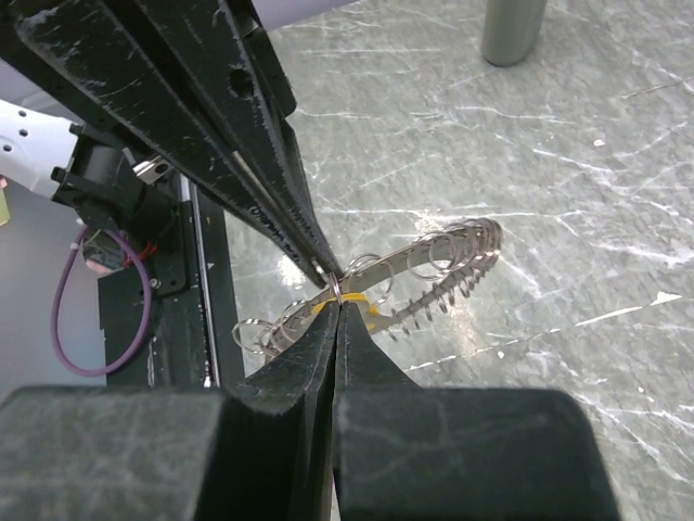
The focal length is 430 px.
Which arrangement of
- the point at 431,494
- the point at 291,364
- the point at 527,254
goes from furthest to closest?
the point at 527,254
the point at 291,364
the point at 431,494

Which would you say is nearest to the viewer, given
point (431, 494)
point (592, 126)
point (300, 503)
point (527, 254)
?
point (431, 494)

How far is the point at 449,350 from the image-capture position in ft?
1.37

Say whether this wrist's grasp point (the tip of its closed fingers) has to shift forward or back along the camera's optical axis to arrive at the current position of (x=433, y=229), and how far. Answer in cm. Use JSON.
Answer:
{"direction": "forward", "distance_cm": 31.2}

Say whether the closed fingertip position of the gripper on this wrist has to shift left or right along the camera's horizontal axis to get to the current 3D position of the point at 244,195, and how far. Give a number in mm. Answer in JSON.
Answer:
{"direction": "left", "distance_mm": 33}

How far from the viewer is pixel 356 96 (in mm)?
542

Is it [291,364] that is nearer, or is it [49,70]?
[291,364]

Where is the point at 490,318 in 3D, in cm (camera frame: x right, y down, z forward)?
(13.4, 5.9, 42.0)

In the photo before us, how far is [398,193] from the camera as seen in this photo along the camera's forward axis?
48.4 cm

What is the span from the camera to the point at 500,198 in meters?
0.46

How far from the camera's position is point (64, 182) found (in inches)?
14.67

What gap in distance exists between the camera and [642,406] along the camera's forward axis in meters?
0.37

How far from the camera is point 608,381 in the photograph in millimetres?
383

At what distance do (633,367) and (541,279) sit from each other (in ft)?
0.36

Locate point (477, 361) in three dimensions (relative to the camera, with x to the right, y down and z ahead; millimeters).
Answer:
(118, 99, 408)

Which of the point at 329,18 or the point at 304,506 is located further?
the point at 329,18

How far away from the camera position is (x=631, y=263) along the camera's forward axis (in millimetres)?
414

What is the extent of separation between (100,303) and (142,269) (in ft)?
0.24

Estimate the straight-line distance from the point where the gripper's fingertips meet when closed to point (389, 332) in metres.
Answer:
0.29

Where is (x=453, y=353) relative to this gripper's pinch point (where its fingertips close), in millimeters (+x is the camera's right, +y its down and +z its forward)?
(102, 74, 266)

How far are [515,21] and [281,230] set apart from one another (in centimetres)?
43.6

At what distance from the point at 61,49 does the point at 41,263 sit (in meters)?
0.54

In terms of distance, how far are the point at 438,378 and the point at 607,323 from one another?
16.7 cm

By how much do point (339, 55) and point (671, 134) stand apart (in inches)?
15.86

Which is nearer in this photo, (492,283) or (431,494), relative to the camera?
(431,494)

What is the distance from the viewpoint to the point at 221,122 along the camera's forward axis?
0.14 m

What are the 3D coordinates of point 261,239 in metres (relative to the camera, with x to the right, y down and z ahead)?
(-0.108, -0.022, 0.496)
